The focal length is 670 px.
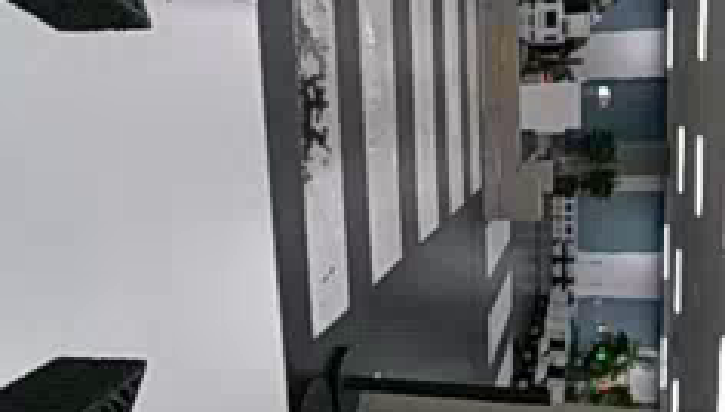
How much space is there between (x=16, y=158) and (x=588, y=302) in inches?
554.93

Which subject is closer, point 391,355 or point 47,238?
point 47,238

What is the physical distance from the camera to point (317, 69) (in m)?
2.648

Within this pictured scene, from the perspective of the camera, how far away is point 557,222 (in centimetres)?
1354.4

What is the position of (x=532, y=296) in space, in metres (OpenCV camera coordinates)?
(2.993, 1.586, 11.621)

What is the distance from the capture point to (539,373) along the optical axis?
9.232 meters

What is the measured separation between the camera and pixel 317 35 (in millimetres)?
2644

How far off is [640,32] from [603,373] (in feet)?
21.241

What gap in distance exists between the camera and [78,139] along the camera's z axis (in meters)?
0.422

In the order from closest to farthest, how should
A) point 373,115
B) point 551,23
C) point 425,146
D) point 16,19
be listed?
point 16,19 → point 373,115 → point 425,146 → point 551,23

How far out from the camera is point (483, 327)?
21.616ft

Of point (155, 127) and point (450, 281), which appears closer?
point (155, 127)

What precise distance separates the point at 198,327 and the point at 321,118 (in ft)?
7.214

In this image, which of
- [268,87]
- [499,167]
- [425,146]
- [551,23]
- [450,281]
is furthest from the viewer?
[551,23]

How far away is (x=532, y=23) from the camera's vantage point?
8652 mm

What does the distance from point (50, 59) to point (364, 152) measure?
279.9 cm

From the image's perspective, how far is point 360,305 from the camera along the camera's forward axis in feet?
10.435

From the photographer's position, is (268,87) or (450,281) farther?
(450,281)

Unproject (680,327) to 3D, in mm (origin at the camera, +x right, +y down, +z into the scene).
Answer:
(5461, 2084, 11278)

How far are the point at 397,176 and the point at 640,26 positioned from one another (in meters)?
10.485

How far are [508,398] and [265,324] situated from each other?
7.417 ft

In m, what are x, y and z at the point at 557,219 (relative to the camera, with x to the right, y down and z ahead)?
(4.001, 0.280, 13.543)

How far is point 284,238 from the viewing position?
239.1 centimetres
